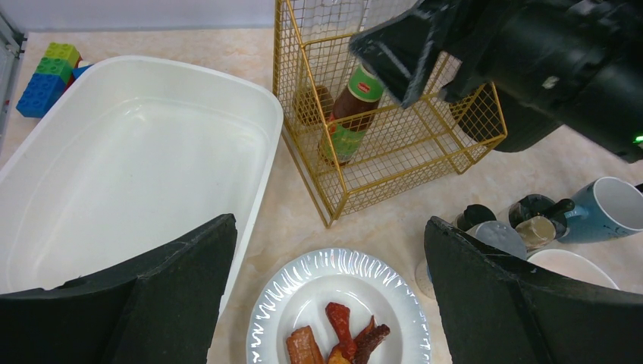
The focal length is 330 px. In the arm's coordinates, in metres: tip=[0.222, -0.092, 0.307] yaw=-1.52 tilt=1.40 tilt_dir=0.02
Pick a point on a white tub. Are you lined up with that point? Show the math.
White tub: at (141, 159)
Where the gripper would land if it went straight down: (291, 315)
Gap right in the image: about -0.225 m
Gap up in the image: about 0.205 m
Image right, in the arm's axes = (cos(yaw), sin(yaw)) = (cos(-1.52), sin(-1.52)) = (0.051, -0.999)
Image up, in the arm's axes = (-sin(yaw), cos(yaw)) = (0.999, 0.051)
Move = gap right * image right + gap up * image up = -0.225 * (0.051, -0.999) + 0.205 * (0.999, 0.051) = (0.193, 0.235) m
Goal = tip + move = (0.222, -0.092) + (0.193, 0.235) = (0.415, 0.143) m
Distance to move = sqrt(0.193^2 + 0.235^2) = 0.304 m
Lined up (within 0.02 m)? 0.304 >= 0.02, so no
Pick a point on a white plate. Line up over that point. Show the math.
White plate: at (340, 276)
Where the gripper would land if it went straight down: (291, 315)
Gap right in the image: about 0.058 m
Gap up in the image: about 0.046 m
Image right, in the arm's axes = (cos(yaw), sin(yaw)) = (cos(-1.52), sin(-1.52)) = (0.051, -0.999)
Image up, in the arm's axes = (-sin(yaw), cos(yaw)) = (0.999, 0.051)
Move = gap right * image right + gap up * image up = 0.058 * (0.051, -0.999) + 0.046 * (0.999, 0.051) = (0.049, -0.056) m
Goal = tip + move = (0.222, -0.092) + (0.049, -0.056) = (0.271, -0.148) m
Distance to move = sqrt(0.049^2 + (-0.056)^2) = 0.074 m
Lined up to begin with (within 0.02 m)? 0.074 >= 0.02, so no
